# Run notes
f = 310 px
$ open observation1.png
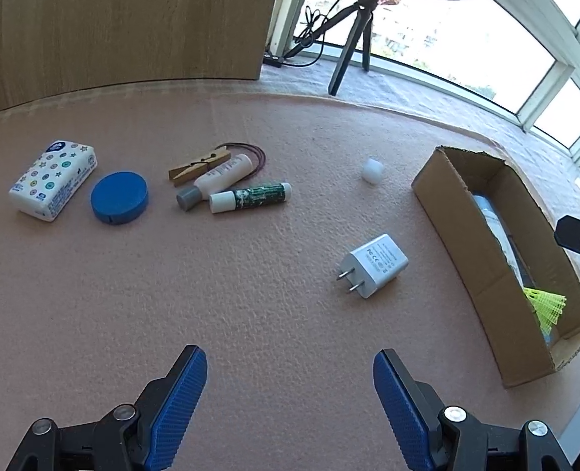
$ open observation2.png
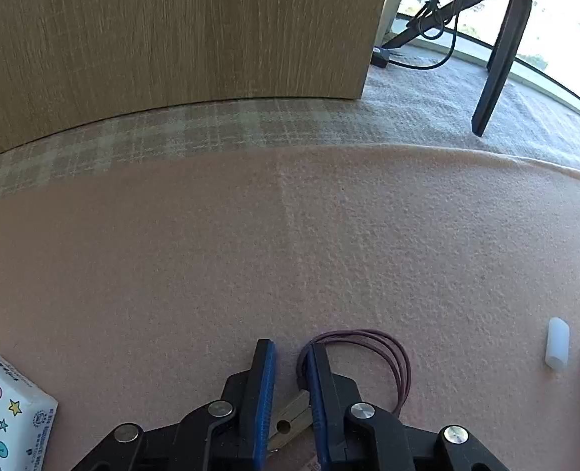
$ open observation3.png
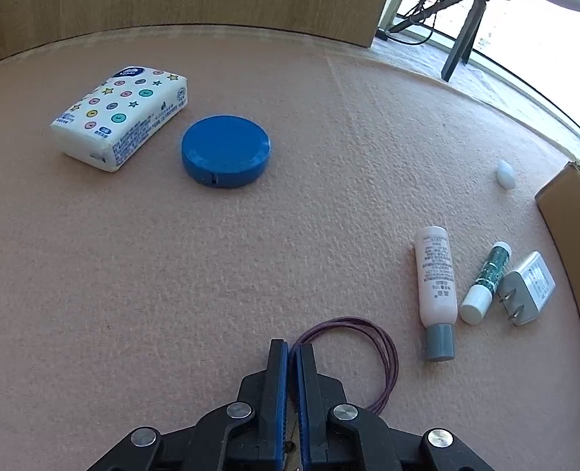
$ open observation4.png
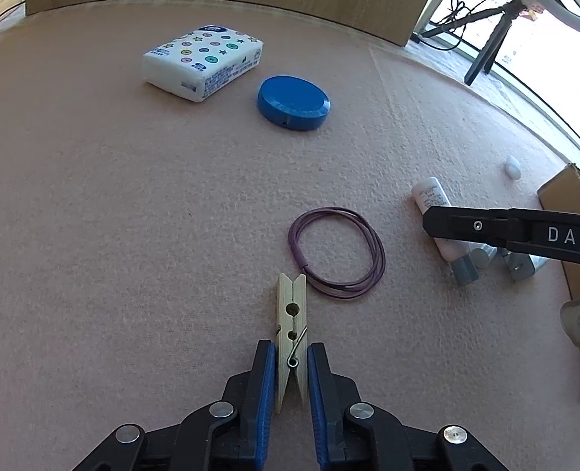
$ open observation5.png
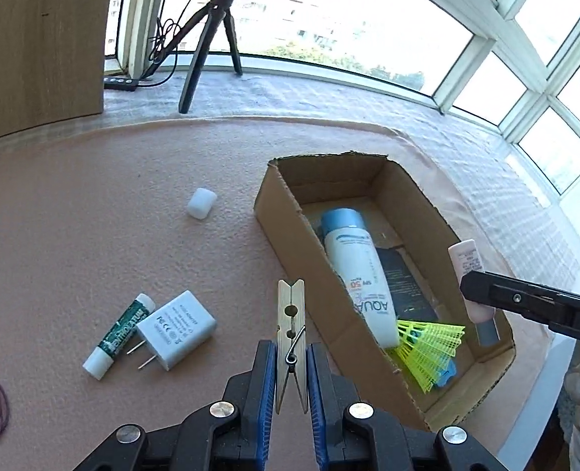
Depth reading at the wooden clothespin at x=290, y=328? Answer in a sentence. Along the camera's viewing axis, the wooden clothespin at x=290, y=328 is 13 cm out.
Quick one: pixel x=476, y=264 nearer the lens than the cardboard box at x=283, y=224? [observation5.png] Yes
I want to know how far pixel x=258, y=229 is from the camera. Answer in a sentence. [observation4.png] The image puts pixel x=258, y=229 at a depth of 15 cm.
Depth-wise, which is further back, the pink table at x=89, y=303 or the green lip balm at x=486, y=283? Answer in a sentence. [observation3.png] When the pink table at x=89, y=303 and the green lip balm at x=486, y=283 are compared by camera distance, the farther is the green lip balm.
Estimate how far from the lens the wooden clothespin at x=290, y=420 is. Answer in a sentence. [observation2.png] The camera is separated from the wooden clothespin at x=290, y=420 by 10 cm.
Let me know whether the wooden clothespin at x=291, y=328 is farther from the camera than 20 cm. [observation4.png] No
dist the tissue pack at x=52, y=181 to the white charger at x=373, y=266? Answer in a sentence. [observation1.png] The distance of the tissue pack at x=52, y=181 from the white charger at x=373, y=266 is about 27 cm.
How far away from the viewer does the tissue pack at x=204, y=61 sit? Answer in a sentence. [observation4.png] From where the picture was taken, the tissue pack at x=204, y=61 is about 17 cm away.
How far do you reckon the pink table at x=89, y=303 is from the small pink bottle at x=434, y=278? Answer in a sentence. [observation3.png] The distance from the pink table at x=89, y=303 to the small pink bottle at x=434, y=278 is 17 cm.
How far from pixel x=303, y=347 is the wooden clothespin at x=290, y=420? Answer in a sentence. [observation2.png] The estimated distance from pixel x=303, y=347 to the wooden clothespin at x=290, y=420 is 3 cm.
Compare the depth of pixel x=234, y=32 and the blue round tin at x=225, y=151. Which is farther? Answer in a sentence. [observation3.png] Out of pixel x=234, y=32 and the blue round tin at x=225, y=151, the one further from the camera is pixel x=234, y=32.
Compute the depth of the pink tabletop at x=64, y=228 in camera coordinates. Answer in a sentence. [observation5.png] The depth of the pink tabletop at x=64, y=228 is 22 cm.
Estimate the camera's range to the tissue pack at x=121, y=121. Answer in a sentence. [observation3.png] Along the camera's viewing axis, the tissue pack at x=121, y=121 is 14 cm out.
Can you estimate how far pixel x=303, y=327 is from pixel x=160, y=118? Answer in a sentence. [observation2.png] The Euclidean distance from pixel x=160, y=118 to pixel x=303, y=327 measures 16 cm.
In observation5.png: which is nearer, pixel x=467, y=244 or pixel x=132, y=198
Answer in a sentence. Looking at pixel x=467, y=244 and pixel x=132, y=198, the camera sits closer to pixel x=467, y=244.
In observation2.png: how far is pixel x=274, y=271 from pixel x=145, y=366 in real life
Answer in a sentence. As the crow flies, pixel x=145, y=366 to pixel x=274, y=271 is 7 cm.
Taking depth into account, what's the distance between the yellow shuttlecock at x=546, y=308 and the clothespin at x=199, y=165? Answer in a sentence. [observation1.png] Going straight from the yellow shuttlecock at x=546, y=308 to the clothespin at x=199, y=165 covers 36 cm.
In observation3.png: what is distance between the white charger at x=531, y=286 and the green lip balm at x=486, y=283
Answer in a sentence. The real-world distance between the white charger at x=531, y=286 and the green lip balm at x=486, y=283 is approximately 4 cm.
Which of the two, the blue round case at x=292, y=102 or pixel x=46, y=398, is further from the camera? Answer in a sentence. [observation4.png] Between pixel x=46, y=398 and the blue round case at x=292, y=102, the one that lies farther from the camera is the blue round case at x=292, y=102.
